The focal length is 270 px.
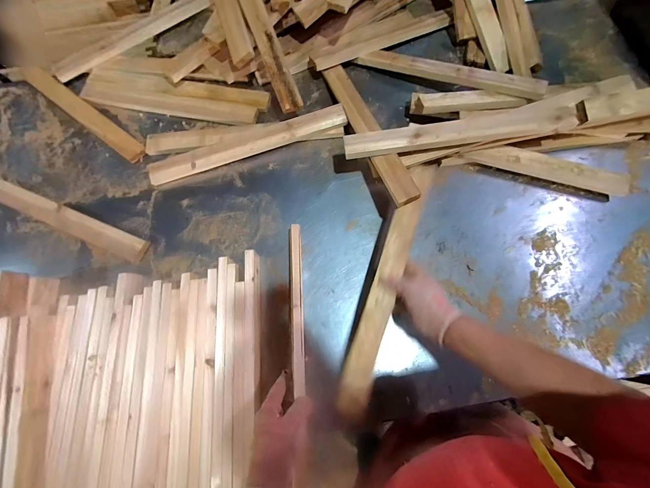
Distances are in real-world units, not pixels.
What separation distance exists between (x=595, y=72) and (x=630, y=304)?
67.1cm

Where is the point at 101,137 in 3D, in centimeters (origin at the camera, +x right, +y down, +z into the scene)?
(-59.2, -28.1, 72.6)

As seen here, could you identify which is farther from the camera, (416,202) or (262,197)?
(262,197)

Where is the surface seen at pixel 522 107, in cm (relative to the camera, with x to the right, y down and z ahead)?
(46.2, -31.8, 64.1)

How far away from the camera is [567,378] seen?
331 mm

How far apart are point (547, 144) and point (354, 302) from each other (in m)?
0.641

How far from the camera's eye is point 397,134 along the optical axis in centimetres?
58.9

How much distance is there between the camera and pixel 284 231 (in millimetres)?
640

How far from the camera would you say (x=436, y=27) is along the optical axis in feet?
2.530

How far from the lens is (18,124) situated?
75.6cm

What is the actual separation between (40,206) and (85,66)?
1.425 ft

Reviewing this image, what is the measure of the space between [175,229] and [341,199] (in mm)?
398

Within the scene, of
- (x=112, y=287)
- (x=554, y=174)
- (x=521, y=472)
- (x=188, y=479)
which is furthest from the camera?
(x=554, y=174)

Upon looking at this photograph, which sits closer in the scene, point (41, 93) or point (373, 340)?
point (373, 340)

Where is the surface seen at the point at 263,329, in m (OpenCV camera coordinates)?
(-0.130, 0.182, 0.585)

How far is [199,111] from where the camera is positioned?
29.38 inches

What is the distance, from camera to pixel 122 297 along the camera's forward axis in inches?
22.12

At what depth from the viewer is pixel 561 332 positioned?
0.558 m

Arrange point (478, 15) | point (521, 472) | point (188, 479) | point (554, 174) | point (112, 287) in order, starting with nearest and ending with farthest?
1. point (521, 472)
2. point (188, 479)
3. point (112, 287)
4. point (554, 174)
5. point (478, 15)

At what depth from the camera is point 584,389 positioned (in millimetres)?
316

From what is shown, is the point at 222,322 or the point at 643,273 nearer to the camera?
the point at 222,322

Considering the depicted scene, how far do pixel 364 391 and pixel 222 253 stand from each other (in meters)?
0.410

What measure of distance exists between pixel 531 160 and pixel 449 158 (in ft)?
0.600
